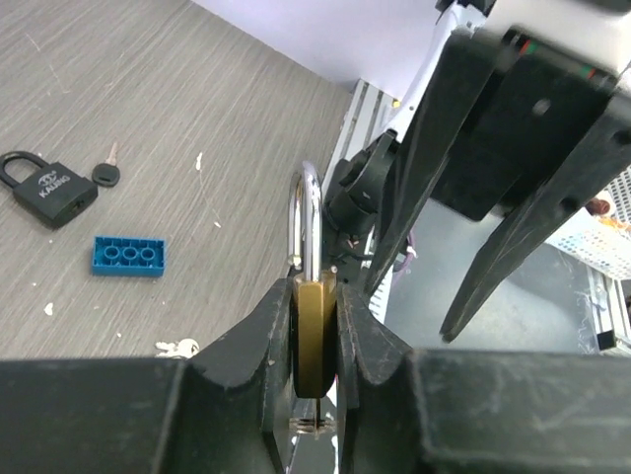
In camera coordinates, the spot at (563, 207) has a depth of 182 millimetres.
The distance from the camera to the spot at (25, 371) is 34 millimetres.
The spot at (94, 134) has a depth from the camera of 481 millimetres.
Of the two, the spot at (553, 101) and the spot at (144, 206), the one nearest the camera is the spot at (553, 101).
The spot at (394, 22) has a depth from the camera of 658 millimetres.
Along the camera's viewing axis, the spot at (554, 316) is 652 millimetres out.
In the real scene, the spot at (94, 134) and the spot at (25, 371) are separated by 517 millimetres, point to point.
